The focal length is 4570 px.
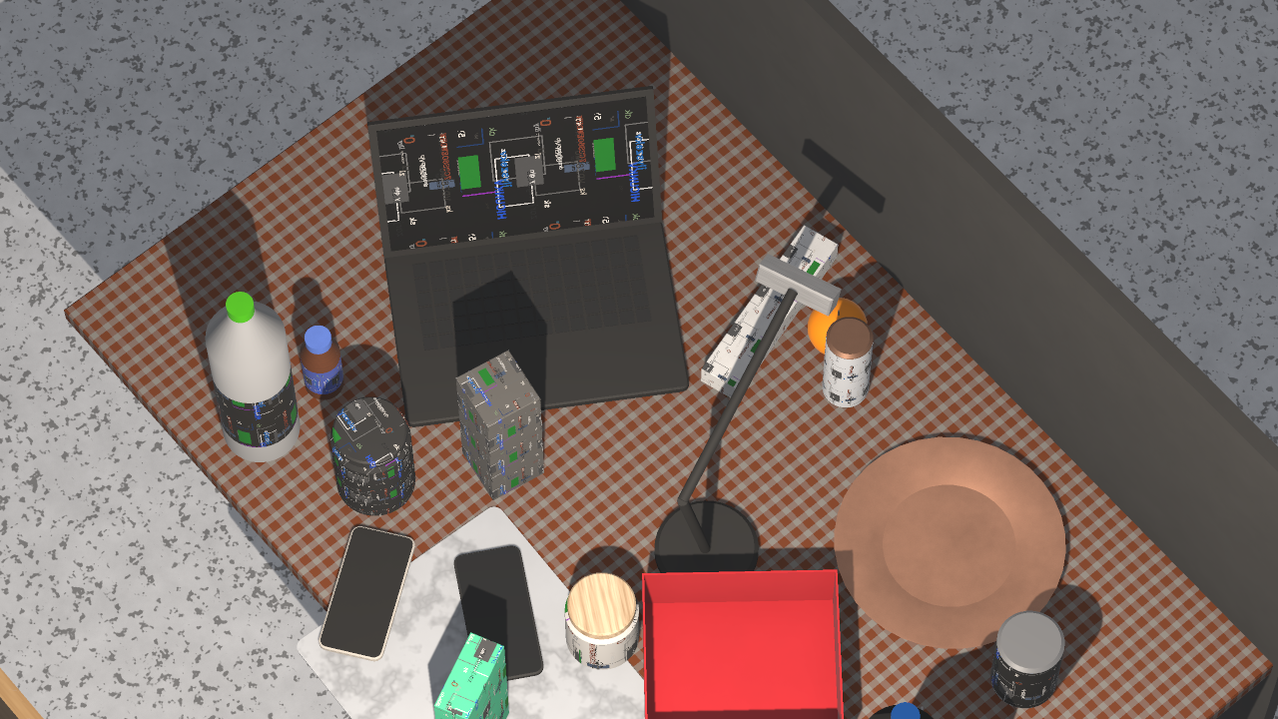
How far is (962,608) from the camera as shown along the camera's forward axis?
16.758ft

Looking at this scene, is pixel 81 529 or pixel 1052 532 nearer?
pixel 1052 532

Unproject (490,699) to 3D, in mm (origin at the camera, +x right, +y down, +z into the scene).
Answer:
(-160, 366, 4925)

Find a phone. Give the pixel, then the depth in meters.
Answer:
(500,606), 5.104 meters

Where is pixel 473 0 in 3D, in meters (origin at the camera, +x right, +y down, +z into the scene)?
(-0.230, -0.499, 6.354)

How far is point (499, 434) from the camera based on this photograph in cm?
503.3

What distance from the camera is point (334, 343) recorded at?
203.17 inches

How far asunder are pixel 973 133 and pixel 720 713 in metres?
1.44

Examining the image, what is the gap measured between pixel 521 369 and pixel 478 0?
1236 millimetres

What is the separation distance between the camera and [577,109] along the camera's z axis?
5.19 m

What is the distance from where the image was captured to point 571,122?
5.20 metres

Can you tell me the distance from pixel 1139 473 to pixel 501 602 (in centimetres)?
72.4

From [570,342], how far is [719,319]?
0.17 metres

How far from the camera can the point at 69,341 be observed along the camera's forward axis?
6.12 m

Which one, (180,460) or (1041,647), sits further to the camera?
(180,460)

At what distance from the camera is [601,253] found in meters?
5.30

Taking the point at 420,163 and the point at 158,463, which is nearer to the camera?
the point at 420,163

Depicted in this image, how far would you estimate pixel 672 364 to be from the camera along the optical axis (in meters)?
5.24

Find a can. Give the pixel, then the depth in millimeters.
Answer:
(847,361), 5113 millimeters
